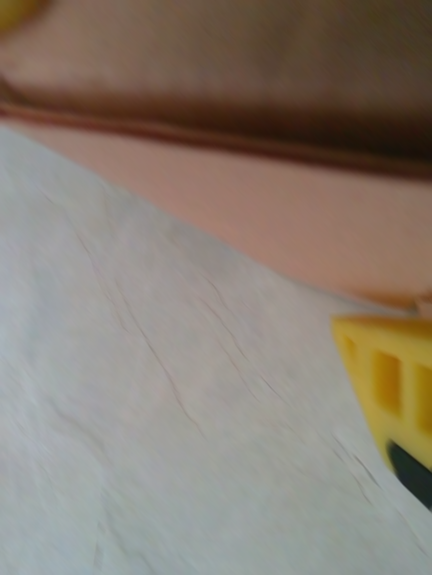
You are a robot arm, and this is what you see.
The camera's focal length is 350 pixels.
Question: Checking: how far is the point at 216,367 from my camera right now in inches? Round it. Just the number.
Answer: 5

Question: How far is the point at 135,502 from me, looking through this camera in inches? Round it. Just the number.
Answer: 5

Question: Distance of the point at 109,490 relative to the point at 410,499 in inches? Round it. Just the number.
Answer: 4

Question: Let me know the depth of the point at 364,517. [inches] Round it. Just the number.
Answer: 4

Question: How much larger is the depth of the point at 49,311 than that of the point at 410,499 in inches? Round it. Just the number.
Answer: 3

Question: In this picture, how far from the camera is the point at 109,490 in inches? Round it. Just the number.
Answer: 6

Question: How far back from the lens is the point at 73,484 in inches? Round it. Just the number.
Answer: 6

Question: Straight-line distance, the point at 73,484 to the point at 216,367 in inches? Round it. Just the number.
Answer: 4

